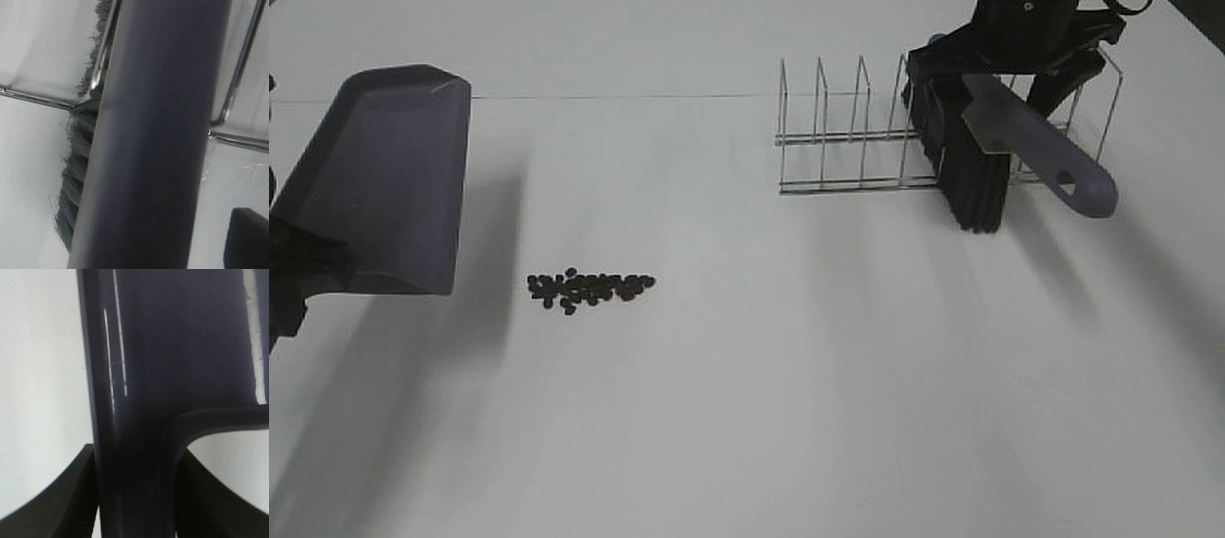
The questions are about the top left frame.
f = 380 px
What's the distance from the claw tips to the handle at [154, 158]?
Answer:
That's about 4.1 cm.
